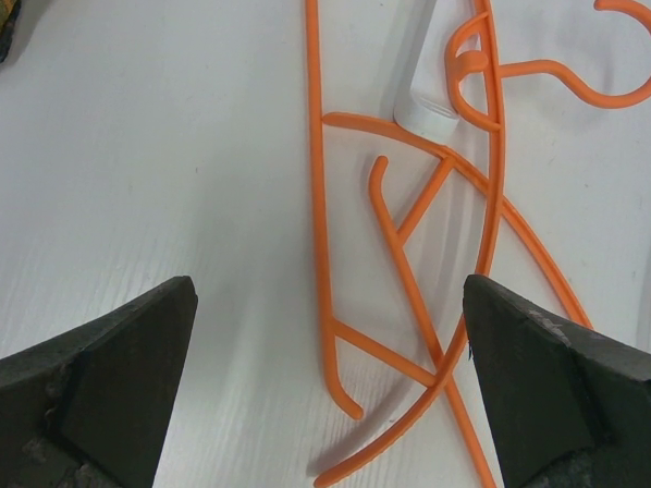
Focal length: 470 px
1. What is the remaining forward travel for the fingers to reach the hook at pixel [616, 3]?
16.7 centimetres or so.
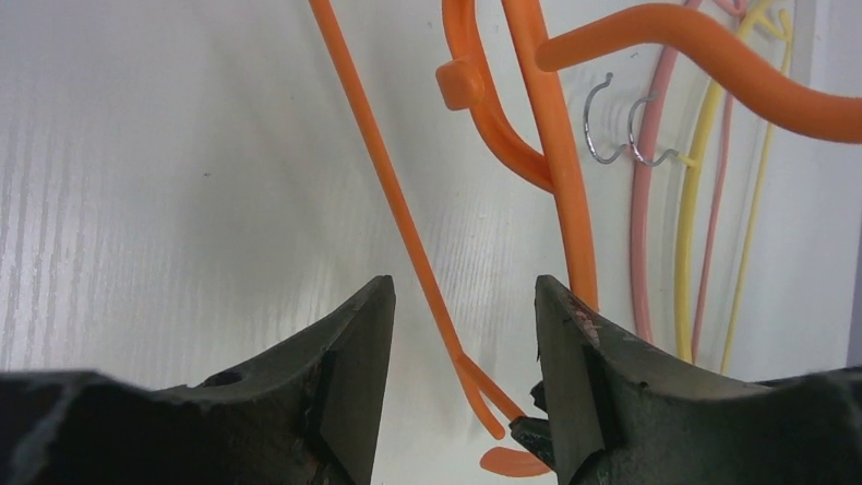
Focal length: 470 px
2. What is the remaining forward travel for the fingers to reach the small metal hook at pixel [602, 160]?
15.4 centimetres or so.
